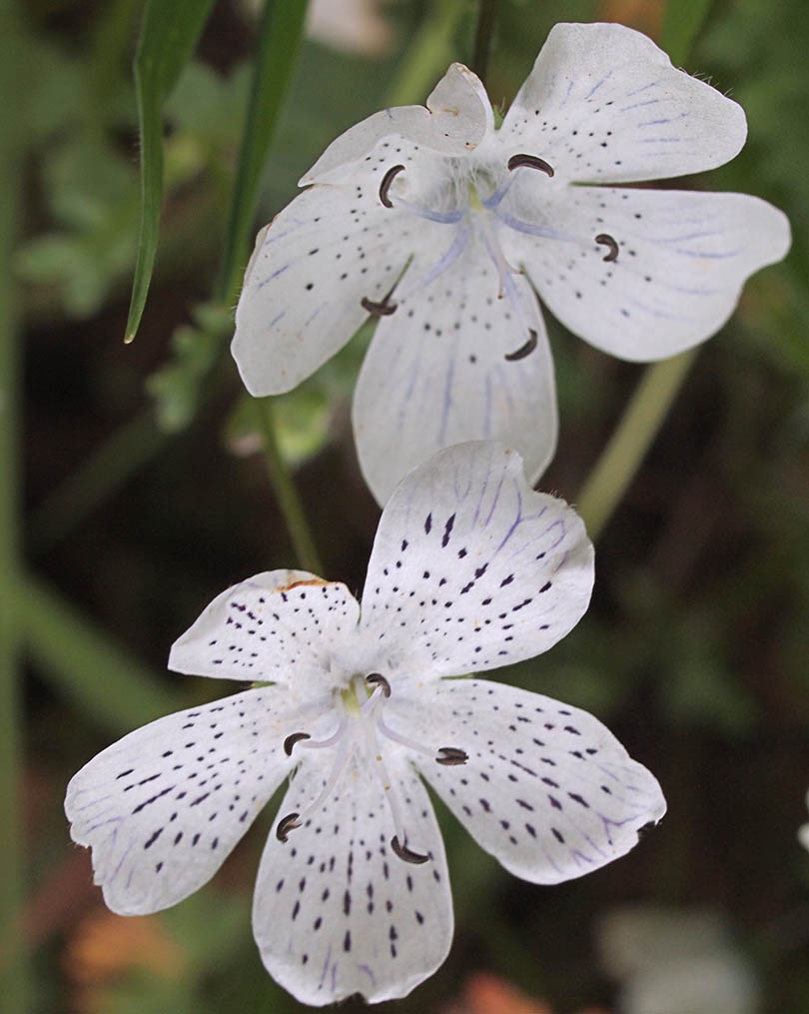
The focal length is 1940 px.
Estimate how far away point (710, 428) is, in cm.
14.6
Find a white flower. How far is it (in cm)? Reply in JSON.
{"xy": [378, 739], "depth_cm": 9.5}
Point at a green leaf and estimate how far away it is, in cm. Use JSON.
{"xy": [189, 366], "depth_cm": 10.3}
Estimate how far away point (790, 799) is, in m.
0.144
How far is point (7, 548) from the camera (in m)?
0.131
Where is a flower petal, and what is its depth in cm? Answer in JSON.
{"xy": [651, 266], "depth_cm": 9.2}
